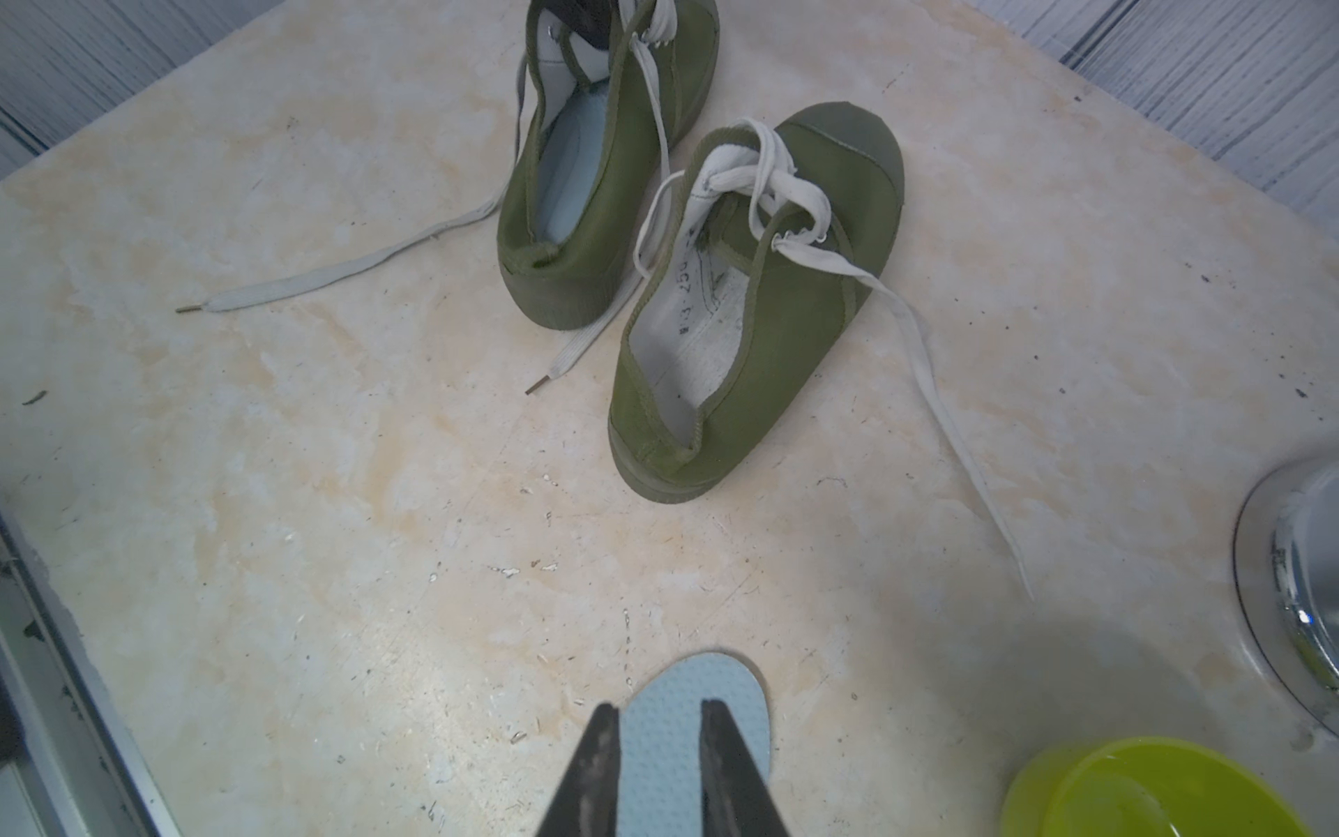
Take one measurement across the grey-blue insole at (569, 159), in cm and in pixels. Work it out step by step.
True size ≈ 3.4 cm
Edge pixels: (541, 154), (598, 165)
Size in the image = sqrt((598 - 541)^2 + (165 - 154)^2) = 58 px
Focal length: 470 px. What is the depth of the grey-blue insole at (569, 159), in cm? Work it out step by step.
Distance = focal length * true size / size in the image = 470 * 3.4 / 58 = 27.6 cm
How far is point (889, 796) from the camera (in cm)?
22.4
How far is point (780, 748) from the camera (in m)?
0.23
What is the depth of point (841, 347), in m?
0.29
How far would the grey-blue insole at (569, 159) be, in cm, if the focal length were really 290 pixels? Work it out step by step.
Distance = focal length * true size / size in the image = 290 * 3.4 / 58 = 17.0 cm
